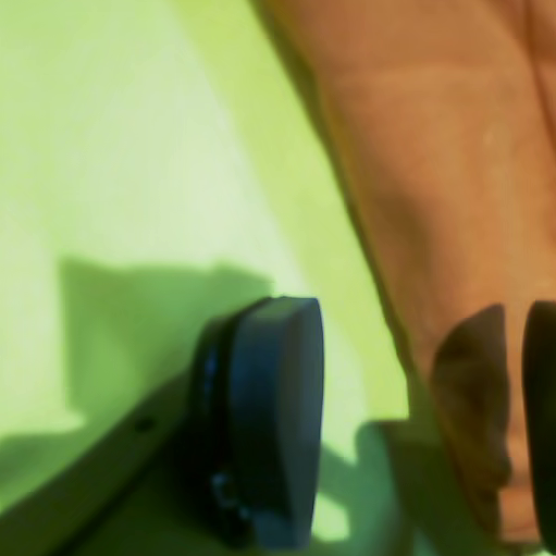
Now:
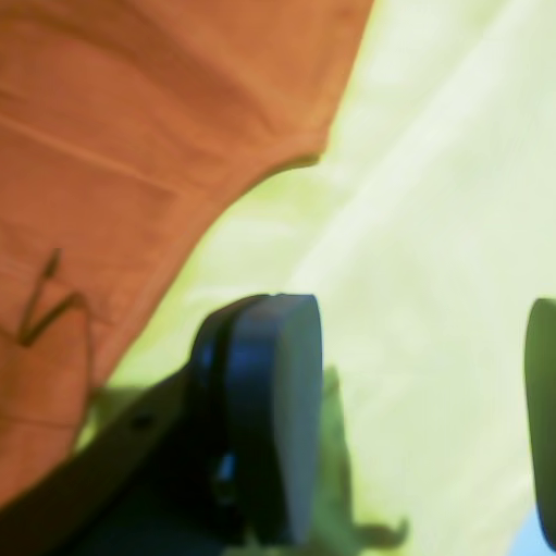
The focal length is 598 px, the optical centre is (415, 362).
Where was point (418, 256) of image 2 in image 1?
out of view
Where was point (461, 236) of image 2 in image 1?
out of view
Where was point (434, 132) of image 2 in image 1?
out of view
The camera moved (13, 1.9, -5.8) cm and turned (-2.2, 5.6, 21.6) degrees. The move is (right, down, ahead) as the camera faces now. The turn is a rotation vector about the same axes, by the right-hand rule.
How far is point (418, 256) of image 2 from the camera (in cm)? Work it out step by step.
Same point in image 1: out of view, so can't triangulate
Depth ~ 28.7 cm
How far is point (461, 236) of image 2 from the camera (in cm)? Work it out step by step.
Same point in image 1: out of view, so can't triangulate
Depth ~ 29.8 cm
